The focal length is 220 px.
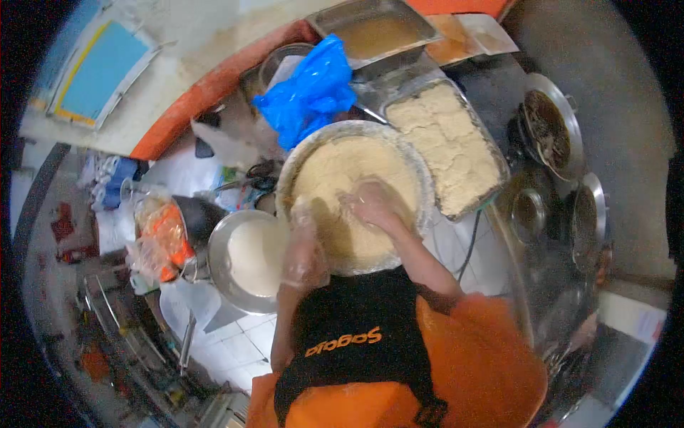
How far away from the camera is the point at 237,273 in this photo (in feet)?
1.798

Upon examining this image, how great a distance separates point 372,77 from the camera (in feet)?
1.922

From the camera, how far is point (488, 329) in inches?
9.99

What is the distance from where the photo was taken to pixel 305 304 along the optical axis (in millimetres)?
341

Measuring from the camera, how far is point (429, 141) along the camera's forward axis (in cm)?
51.4

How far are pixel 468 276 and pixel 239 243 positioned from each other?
5.220 ft

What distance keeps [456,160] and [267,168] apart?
1.645 feet

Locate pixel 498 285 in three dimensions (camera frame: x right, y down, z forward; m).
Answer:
(1.207, 0.613, 1.383)

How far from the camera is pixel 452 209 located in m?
0.537

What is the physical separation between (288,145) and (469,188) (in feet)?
1.539

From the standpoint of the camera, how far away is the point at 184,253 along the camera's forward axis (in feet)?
1.386

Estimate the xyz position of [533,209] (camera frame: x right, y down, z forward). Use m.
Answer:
(0.848, 0.003, 0.737)

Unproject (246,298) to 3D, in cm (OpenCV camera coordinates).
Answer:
(-28.0, 24.8, 52.2)

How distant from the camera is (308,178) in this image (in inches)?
19.43

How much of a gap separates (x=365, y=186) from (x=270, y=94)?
1.014 feet

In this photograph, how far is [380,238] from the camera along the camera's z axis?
50.5 centimetres
